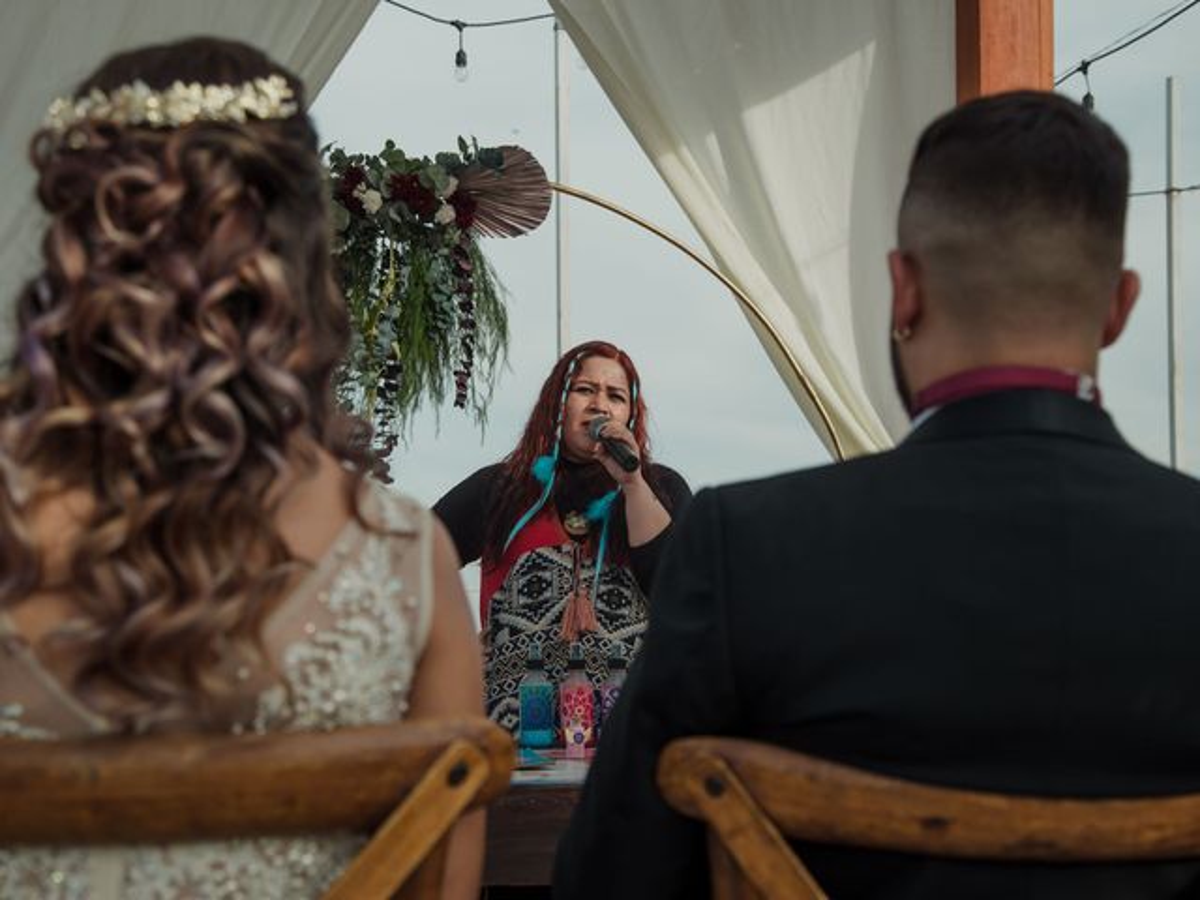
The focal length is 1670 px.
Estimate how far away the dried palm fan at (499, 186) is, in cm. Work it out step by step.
Endpoints: (456, 192), (552, 192)
Actual span ~ 23.0 cm
Apparent span = 552 - 456 = 96 px
Depth = focal length * actual span / apparent span = 1670 * 23.0 / 96 = 400.1 cm
